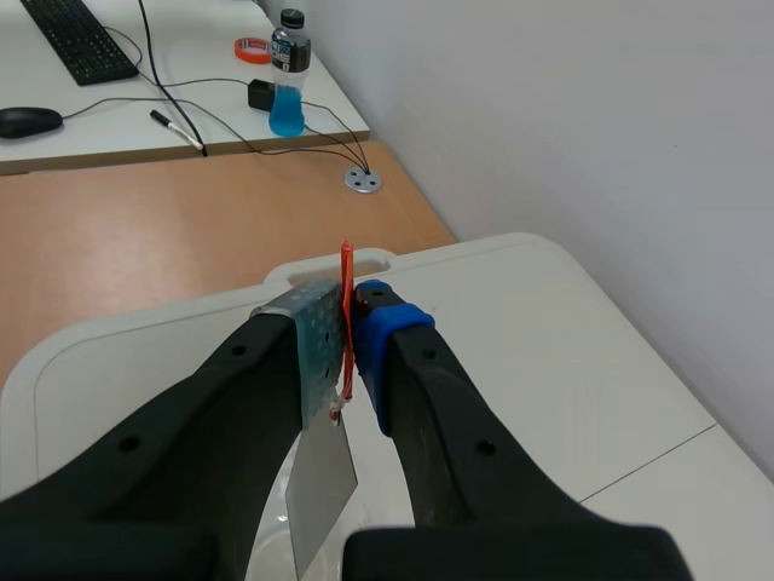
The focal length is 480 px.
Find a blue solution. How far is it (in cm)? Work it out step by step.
Location: (286, 118)
Endpoints: (287, 86), (287, 136)
Apparent size = 136 - 86 = 50 px
Real size ≈ 9.3 cm
Distance from the camera = focal length × real size / apparent size = 480 × 9.3 / 50 = 89.3 cm
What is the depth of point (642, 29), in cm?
49.6
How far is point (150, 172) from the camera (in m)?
0.80
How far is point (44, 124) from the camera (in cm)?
78.5
